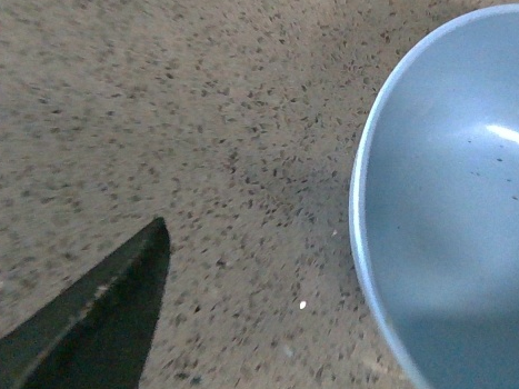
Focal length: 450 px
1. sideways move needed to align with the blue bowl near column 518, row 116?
The horizontal offset in the image from the tool tip to the blue bowl near column 518, row 116 is 7.7 centimetres right.
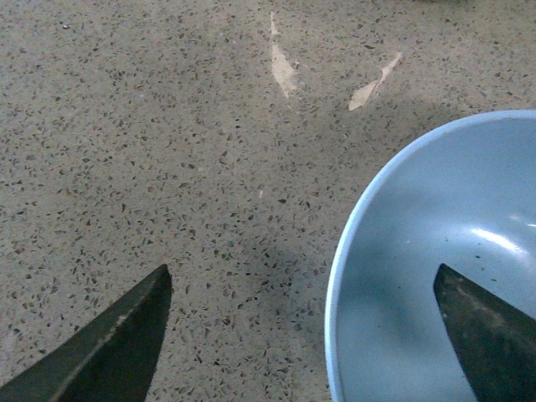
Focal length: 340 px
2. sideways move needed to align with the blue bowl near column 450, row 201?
The horizontal offset in the image from the tool tip to the blue bowl near column 450, row 201 is 6.6 centimetres right.
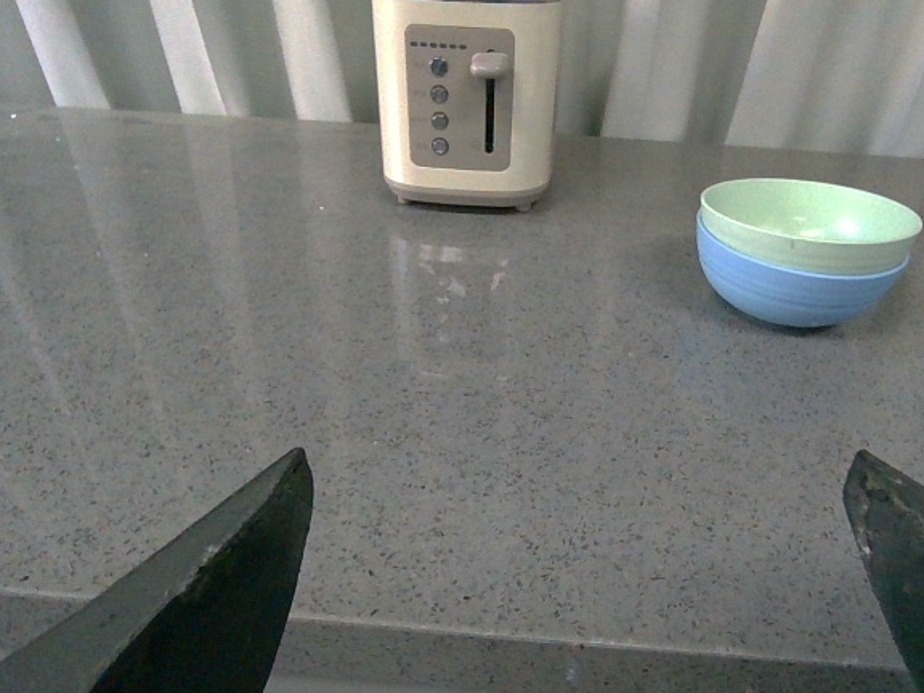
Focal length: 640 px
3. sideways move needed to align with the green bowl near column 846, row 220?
The horizontal offset in the image from the tool tip to the green bowl near column 846, row 220 is 22.6 centimetres right.
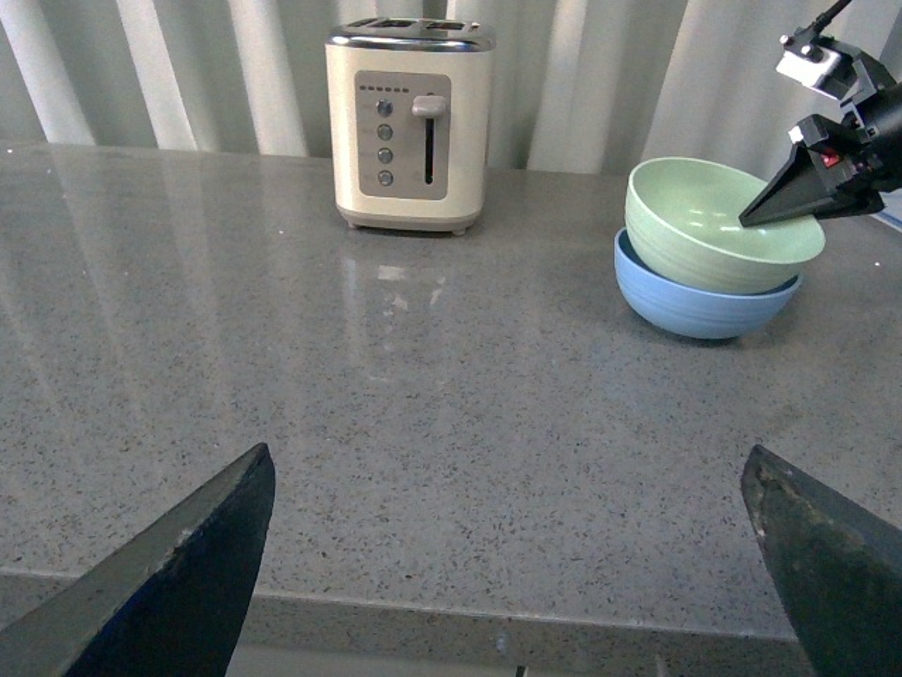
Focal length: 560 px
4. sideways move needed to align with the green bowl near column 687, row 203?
The horizontal offset in the image from the tool tip to the green bowl near column 687, row 203 is 18.4 centimetres right.
